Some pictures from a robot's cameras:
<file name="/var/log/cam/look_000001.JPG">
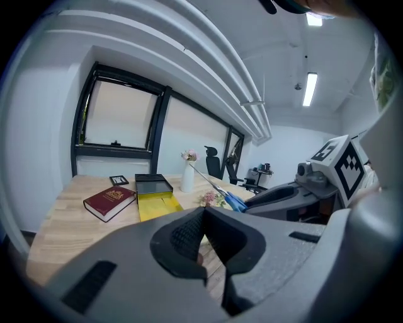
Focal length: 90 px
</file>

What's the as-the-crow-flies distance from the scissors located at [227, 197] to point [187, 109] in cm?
151.0 cm
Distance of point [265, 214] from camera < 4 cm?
no
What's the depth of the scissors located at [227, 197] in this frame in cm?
13.4 cm
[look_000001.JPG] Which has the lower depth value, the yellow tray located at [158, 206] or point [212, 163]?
the yellow tray located at [158, 206]
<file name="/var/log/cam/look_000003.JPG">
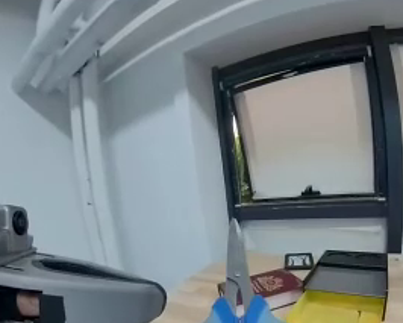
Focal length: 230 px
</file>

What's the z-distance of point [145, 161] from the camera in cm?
144.0 cm
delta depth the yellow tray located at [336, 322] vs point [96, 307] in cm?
24.5 cm
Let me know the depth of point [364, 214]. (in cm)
94.5 cm
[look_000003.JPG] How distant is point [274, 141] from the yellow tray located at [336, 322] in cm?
116.4 cm
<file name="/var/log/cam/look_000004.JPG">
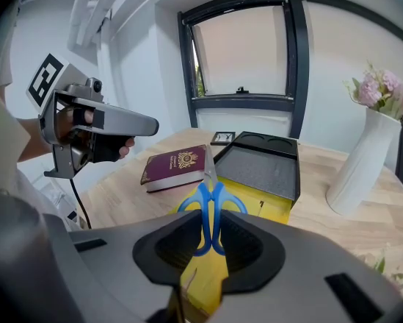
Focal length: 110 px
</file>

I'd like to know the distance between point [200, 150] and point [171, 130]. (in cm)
61.6 cm
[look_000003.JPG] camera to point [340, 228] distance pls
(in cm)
104.4 cm
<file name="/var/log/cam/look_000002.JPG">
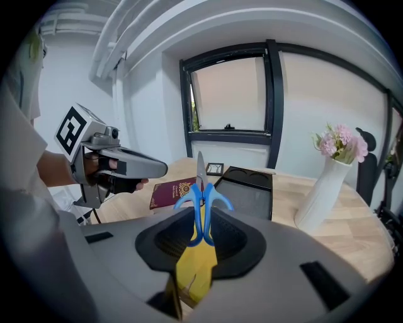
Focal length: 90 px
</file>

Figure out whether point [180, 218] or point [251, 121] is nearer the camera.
point [180, 218]
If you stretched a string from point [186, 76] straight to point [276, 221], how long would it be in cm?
134.4 cm
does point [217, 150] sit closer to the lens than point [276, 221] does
no
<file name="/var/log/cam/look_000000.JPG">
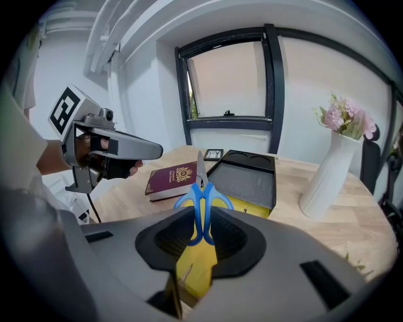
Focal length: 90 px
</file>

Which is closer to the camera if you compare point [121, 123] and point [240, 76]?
point [240, 76]
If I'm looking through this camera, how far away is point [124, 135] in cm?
10.5 cm
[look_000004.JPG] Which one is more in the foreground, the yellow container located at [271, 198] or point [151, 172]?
the yellow container located at [271, 198]
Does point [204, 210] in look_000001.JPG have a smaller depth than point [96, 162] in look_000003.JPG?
yes
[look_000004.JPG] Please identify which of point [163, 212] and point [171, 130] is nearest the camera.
point [163, 212]
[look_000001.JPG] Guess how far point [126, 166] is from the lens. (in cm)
93.5 cm
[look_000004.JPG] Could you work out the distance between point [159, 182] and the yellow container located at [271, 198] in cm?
28.4 cm
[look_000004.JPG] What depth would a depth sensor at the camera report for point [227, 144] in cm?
48.6 cm
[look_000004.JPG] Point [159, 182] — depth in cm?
30.0 cm
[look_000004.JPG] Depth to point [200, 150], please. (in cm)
39.4 cm
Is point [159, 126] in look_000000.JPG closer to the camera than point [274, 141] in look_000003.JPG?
yes
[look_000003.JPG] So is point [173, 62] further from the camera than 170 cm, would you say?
no
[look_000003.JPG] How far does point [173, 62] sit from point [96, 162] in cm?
73.7 cm
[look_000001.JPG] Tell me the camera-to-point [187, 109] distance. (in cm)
135.9 cm
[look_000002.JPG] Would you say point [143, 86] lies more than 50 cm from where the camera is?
yes
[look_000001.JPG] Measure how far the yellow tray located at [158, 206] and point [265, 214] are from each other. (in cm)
48.6 cm
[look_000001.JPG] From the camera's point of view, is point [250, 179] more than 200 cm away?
yes
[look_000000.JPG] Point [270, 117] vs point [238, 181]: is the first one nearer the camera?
no
